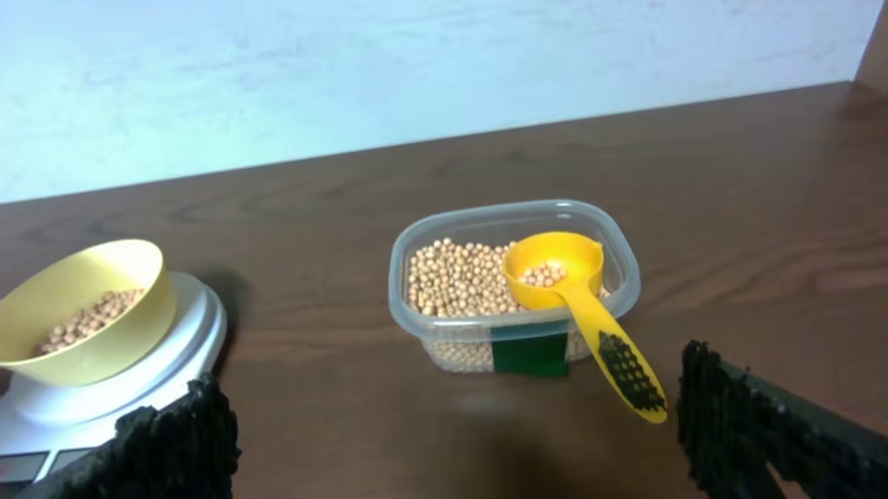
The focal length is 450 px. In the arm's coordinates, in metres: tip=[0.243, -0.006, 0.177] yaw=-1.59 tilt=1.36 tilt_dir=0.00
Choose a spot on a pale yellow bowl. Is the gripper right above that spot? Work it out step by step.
Pale yellow bowl: pixel (118, 265)
Going straight down, the gripper lands: below the image
Gap right in the image ≈ -0.278 m
Gap up in the image ≈ 0.228 m
Image right, in the arm's axes = (cos(yaw), sin(yaw)) = (cos(-1.59), sin(-1.59)) = (-0.019, -1.000)
Image up, in the arm's axes = (-sin(yaw), cos(yaw)) = (1.000, -0.019)
Move = gap right × image right + gap up × image up = -0.278 × (-0.019, -1.000) + 0.228 × (1.000, -0.019) = (0.233, 0.274) m
Goal = tip + move = (0.243, -0.006) + (0.233, 0.274) = (0.476, 0.268) m
Distance to move = √(0.233² + 0.274²) = 0.360 m
Lined up (within 0.02 m)? 0.360 ≥ 0.02, so no
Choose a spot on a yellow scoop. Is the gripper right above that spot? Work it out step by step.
Yellow scoop: pixel (565, 248)
Going straight down, the gripper lands: below the image
Gap right in the image ≈ 0.075 m
Gap up in the image ≈ 0.198 m
Image right, in the arm's axes = (cos(yaw), sin(yaw)) = (cos(-1.59), sin(-1.59)) = (-0.019, -1.000)
Image up, in the arm's axes = (-sin(yaw), cos(yaw)) = (1.000, -0.019)
Move = gap right × image right + gap up × image up = 0.075 × (-0.019, -1.000) + 0.198 × (1.000, -0.019) = (0.197, -0.079) m
Goal = tip + move = (0.243, -0.006) + (0.197, -0.079) = (0.440, -0.085) m
Distance to move = √(0.197² + (-0.079)²) = 0.212 m
Lined up (within 0.02 m)? 0.212 ≥ 0.02, so no
